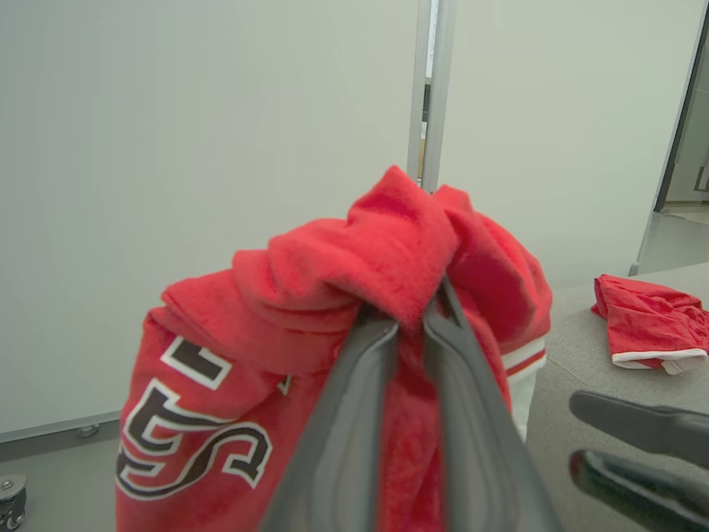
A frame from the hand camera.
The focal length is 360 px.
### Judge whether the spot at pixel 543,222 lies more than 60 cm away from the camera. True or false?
True.

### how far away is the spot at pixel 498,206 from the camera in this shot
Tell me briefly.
Approximately 92.3 cm.

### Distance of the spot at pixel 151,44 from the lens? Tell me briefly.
About 57.5 cm.

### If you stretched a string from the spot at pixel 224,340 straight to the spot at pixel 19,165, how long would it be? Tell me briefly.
Best guess: 68.7 cm.

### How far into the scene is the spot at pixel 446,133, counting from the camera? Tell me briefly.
Its depth is about 80.3 cm.

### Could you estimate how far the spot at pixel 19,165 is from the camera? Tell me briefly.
57.4 cm, roughly.

